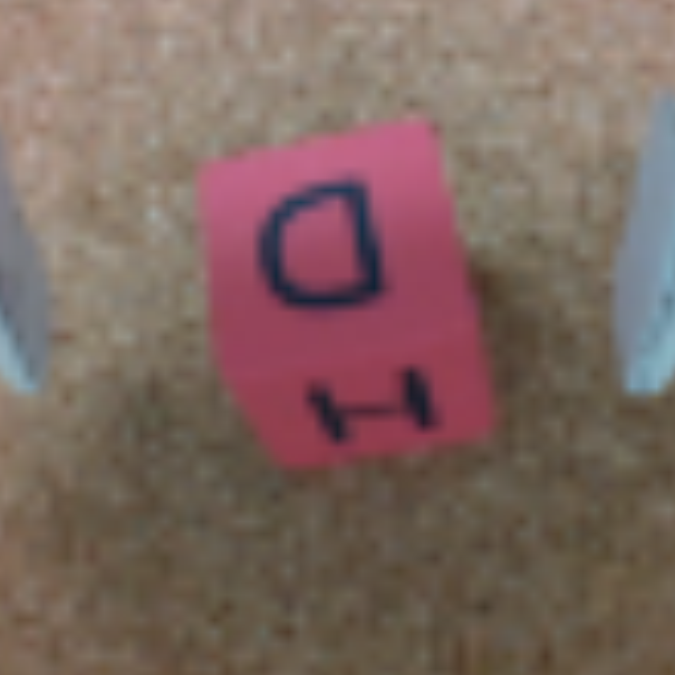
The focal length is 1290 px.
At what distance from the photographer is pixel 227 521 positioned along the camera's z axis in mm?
193

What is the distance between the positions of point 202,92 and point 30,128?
0.031 m

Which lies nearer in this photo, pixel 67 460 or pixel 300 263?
pixel 300 263

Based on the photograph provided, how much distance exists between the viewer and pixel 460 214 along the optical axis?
210 millimetres

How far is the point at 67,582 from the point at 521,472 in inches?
2.71

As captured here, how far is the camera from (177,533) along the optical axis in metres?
0.194

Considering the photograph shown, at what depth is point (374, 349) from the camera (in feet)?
0.538

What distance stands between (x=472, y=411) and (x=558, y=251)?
35 millimetres

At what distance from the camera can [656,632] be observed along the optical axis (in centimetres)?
17.6

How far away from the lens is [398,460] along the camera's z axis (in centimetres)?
19.3

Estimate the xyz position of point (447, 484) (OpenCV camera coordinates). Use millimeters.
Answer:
(16, 22, 190)

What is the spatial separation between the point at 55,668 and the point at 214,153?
8.9 centimetres

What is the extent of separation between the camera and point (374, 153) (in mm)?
175

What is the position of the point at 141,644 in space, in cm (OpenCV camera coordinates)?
(-2.8, 4.4, 18.7)

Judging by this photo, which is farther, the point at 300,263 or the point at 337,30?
the point at 337,30

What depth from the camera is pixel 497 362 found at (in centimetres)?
19.7

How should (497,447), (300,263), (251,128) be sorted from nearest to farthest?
1. (300,263)
2. (497,447)
3. (251,128)

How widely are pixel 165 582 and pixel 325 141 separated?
0.225ft

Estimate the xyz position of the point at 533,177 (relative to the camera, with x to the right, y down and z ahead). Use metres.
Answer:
(0.032, -0.026, 0.210)

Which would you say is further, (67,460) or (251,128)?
(251,128)

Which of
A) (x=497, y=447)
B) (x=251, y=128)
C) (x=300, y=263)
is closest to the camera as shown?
(x=300, y=263)

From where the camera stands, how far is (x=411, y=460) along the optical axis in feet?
0.632
